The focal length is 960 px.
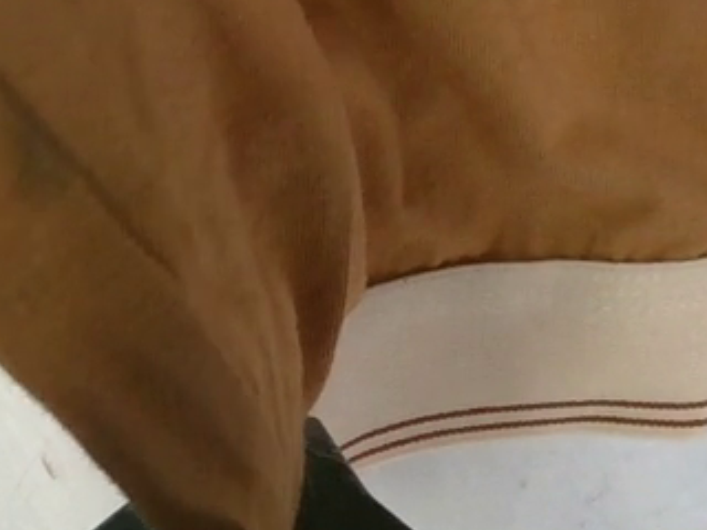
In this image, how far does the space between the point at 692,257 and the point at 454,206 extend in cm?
4.5

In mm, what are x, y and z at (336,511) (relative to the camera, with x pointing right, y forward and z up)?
(-2, 99, -26)

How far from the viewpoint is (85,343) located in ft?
0.277

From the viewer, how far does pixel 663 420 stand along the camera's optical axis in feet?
0.607

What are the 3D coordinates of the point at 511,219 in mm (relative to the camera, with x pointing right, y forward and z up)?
(26, 163, 7)

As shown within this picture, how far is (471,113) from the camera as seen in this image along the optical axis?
0.151 m

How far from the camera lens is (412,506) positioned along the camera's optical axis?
208 millimetres

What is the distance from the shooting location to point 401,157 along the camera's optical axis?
0.151 metres

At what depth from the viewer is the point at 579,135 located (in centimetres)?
15.6

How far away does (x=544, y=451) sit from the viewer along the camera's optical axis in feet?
0.659

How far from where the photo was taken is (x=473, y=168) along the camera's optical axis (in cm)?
15.6

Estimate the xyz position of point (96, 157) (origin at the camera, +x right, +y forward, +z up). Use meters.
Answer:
(-0.026, 0.097, 0.011)

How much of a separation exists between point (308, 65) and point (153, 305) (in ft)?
0.168

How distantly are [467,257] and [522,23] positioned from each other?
0.131 ft

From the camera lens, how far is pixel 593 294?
172mm
